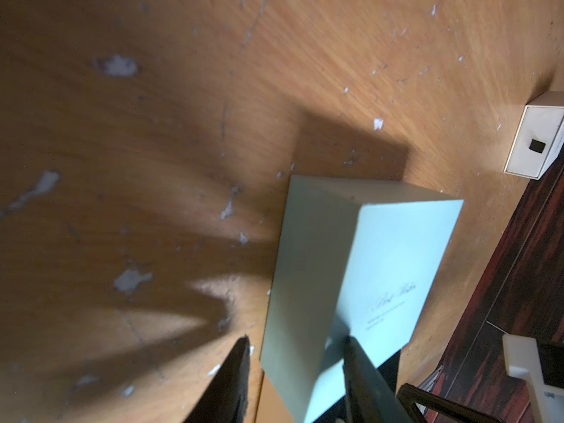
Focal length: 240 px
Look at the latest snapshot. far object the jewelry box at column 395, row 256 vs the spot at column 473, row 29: spot at column 473, row 29
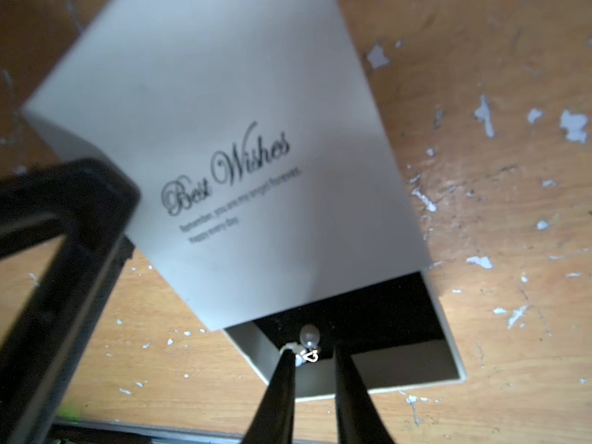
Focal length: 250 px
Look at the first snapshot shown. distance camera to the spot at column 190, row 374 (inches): 3.8
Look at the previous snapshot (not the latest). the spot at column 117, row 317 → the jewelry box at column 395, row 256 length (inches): 3.8
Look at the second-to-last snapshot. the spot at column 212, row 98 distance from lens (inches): 2.7
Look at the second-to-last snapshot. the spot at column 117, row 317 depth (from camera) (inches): 2.8
